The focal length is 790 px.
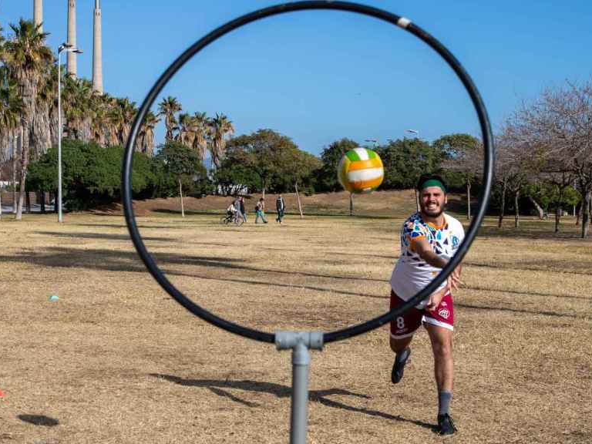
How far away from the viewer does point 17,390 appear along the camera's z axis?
6829mm

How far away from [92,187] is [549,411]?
66715 millimetres

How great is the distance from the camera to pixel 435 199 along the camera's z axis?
590 centimetres

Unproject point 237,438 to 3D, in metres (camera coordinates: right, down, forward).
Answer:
(-0.42, 1.53, 5.62)

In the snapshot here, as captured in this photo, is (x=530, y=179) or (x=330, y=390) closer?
(x=330, y=390)

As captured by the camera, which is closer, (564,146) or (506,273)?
(506,273)

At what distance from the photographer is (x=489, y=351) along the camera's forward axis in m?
8.95

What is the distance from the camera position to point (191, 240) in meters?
31.7

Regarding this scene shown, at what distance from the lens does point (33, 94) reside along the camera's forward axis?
53.9 m

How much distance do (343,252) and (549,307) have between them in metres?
13.2

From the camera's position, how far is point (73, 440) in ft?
18.0

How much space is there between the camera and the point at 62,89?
6445cm

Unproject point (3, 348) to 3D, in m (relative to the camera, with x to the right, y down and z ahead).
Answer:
(-3.24, 1.40, 8.74)

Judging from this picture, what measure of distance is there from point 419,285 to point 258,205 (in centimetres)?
4825

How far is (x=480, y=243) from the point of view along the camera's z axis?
104 feet

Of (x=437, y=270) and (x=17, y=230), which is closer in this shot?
(x=437, y=270)

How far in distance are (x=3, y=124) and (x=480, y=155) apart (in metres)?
32.3

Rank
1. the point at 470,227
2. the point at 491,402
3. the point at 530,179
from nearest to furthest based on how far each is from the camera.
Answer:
the point at 470,227 → the point at 491,402 → the point at 530,179

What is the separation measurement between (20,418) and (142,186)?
69703 millimetres

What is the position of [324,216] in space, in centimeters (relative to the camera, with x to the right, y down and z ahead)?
(274, -47, 7544)

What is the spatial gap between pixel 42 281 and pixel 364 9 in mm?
13949

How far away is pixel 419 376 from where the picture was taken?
303 inches

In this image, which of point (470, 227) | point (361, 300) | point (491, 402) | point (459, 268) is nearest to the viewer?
point (470, 227)
